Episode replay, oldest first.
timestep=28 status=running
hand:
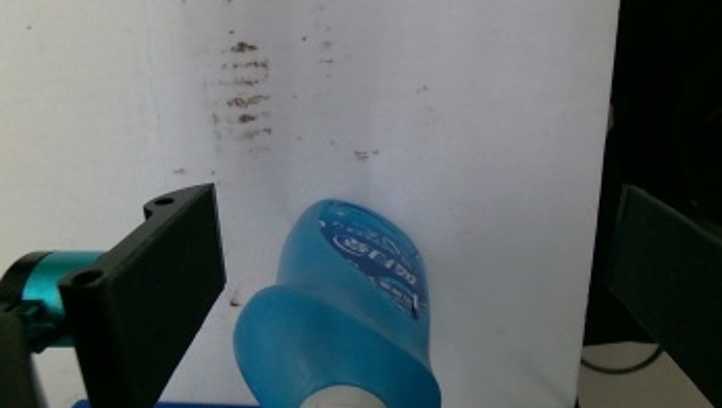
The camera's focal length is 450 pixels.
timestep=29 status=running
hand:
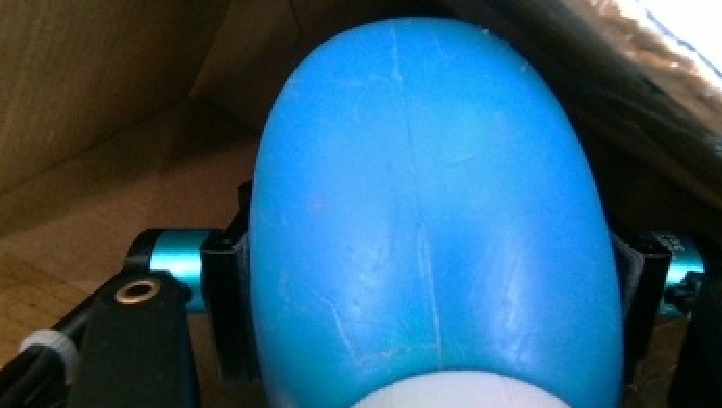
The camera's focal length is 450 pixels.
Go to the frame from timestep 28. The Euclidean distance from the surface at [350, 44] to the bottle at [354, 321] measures 0.196 m.
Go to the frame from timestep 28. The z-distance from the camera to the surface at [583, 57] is 0.288 m.
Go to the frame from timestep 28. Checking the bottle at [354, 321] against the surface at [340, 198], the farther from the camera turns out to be the surface at [340, 198].
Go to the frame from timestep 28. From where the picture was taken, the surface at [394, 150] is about 0.308 m away.
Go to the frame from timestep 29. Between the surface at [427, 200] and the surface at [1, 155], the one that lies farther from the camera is the surface at [1, 155].
